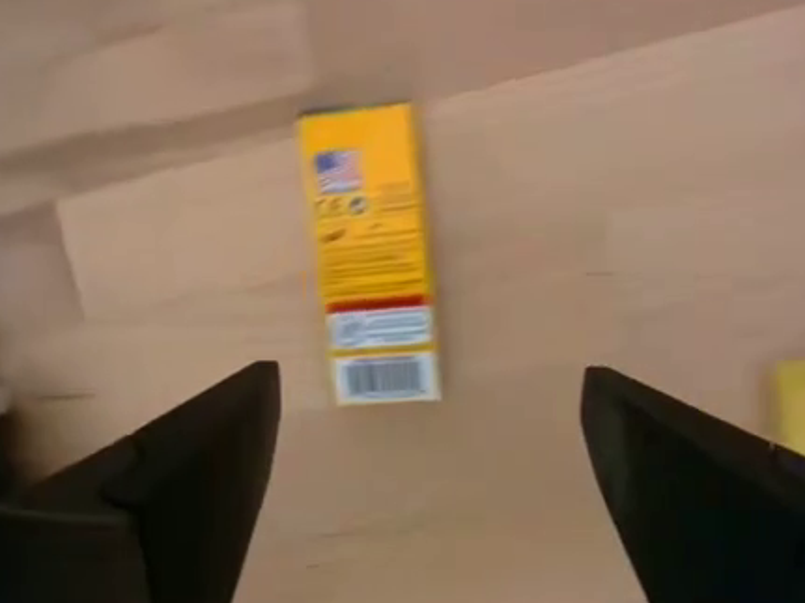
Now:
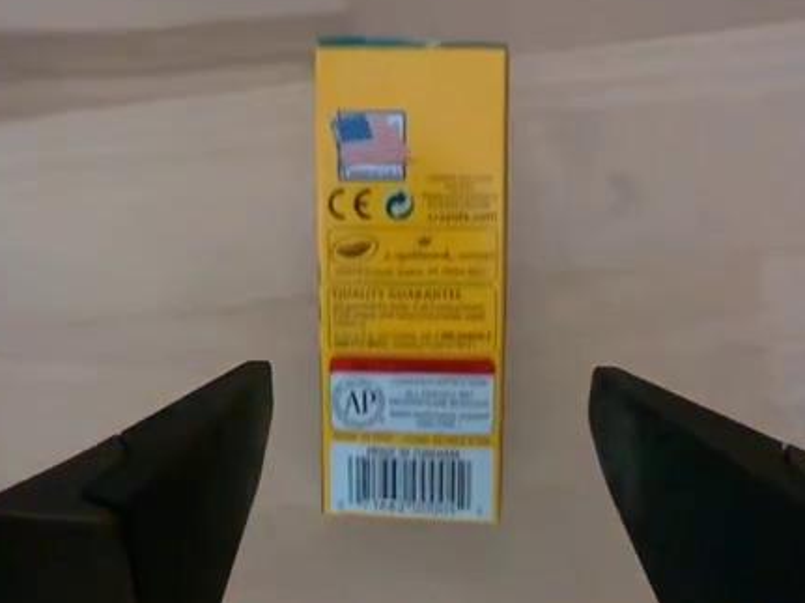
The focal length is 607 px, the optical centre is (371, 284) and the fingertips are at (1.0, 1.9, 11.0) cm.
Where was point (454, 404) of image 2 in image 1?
[405, 325]
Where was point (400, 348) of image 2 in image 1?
[368, 294]
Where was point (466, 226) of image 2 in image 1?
[399, 214]
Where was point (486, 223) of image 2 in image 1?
[411, 210]
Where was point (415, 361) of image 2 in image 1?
[378, 301]
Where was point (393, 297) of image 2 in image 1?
[359, 263]
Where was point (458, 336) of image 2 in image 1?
[403, 282]
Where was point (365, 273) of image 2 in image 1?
[341, 250]
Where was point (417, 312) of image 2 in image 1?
[375, 270]
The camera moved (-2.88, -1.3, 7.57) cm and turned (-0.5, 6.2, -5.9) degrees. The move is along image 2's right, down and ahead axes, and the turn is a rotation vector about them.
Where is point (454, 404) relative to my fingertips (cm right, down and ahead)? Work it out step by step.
In image 1: (405, 325)
Lens distortion: small
With the camera's turn undone = (405, 325) rotated by (0.5, -6.2, 5.9) degrees = (335, 320)
Disparity in x = 335 - 454 = -119 px
Pixels from centre = 335 - 371 = -36 px
Depth = (focal length * move right - pixels from centre * move ahead) / disparity = (607 * (-2.88) - (-36) * 7.57) / (-119) = (-1748.16 - (-272.52)) / (-119) = -1475.64 / (-119) = 12.4 cm
Right of the camera = (x - centre x) * depth / focal length = (454 - 371) * 12.4 / 607 = 1.7 cm
Down from the camera = (y - centre y) * depth / focal length = (404 - 284) * 12.4 / 607 = 2.5 cm
Offset = (right, down, depth) - fingertips = (1.7, 2.5, 12.4) - (1.0, 1.9, 11.0) = (0.7, 0.6, 1.4) cm
Is that point where the fingertips would close? maybe
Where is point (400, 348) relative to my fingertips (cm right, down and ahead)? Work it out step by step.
In image 1: (368, 294)
Lens distortion: small
With the camera's turn undone = (368, 294) rotated by (0.5, -6.2, 5.9) degrees = (301, 285)
Disparity in x = 301 - 400 = -99 px
Pixels from centre = 301 - 371 = -70 px
Depth = (focal length * move right - pixels from centre * move ahead) / disparity = (607 * (-2.88) - (-70) * 7.57) / (-99) = (-1748.16 - (-529.9)) / (-99) = -1218.26 / (-99) = 12.3 cm
Right of the camera = (x - centre x) * depth / focal length = (400 - 371) * 12.3 / 607 = 0.6 cm
Down from the camera = (y - centre y) * depth / focal length = (348 - 284) * 12.3 / 607 = 1.3 cm
Offset = (right, down, depth) - fingertips = (0.6, 1.3, 12.3) - (1.0, 1.9, 11.0) = (-0.4, -0.6, 1.3) cm
Is that point where the fingertips would close? maybe
